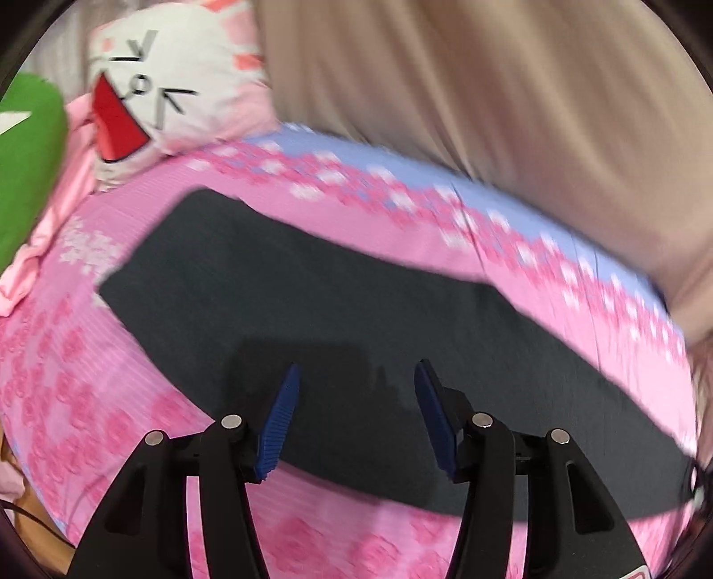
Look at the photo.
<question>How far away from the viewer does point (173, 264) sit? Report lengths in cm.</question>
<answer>18.8 cm</answer>
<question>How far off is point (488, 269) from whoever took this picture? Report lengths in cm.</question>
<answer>30.2 cm</answer>
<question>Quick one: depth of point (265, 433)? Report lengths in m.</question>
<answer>0.070 m</answer>
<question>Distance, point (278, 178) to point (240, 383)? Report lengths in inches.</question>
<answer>11.3 in</answer>
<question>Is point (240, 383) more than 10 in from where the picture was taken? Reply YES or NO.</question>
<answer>NO</answer>
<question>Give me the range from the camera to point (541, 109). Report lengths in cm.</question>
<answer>24.5 cm</answer>
